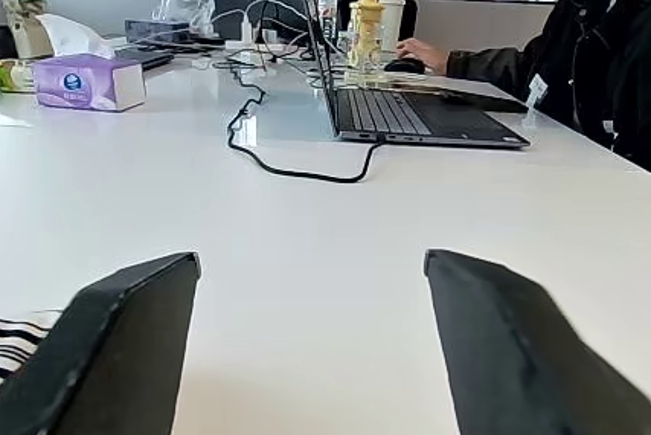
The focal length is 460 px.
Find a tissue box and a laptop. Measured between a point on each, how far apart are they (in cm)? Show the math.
Tissue box: at (70, 81), depth ≈ 67.5 cm
Laptop: at (366, 115), depth ≈ 72.1 cm
Gap in the image plane ≈ 43.7 cm
Depth gap = 72.1 − 67.5 = 4.6 cm
Distance = √(gap in the image plane² + depth gap²) = √(43.7² + 4.6²) = 43.9 cm
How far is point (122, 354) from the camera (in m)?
0.068
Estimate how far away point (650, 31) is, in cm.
65.8
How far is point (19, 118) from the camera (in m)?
0.631
